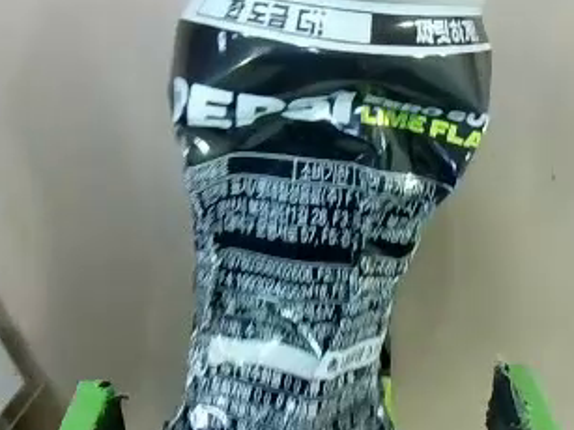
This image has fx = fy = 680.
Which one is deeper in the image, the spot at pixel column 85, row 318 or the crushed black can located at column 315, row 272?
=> The spot at pixel column 85, row 318.
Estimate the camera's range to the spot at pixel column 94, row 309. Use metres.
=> 0.176 metres.
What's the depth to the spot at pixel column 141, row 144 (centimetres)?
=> 16.1 centimetres.
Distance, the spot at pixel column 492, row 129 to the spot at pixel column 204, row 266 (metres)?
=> 0.079 metres.
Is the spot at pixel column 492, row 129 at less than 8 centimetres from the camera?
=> No.
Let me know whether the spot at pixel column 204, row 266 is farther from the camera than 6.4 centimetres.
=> Yes.
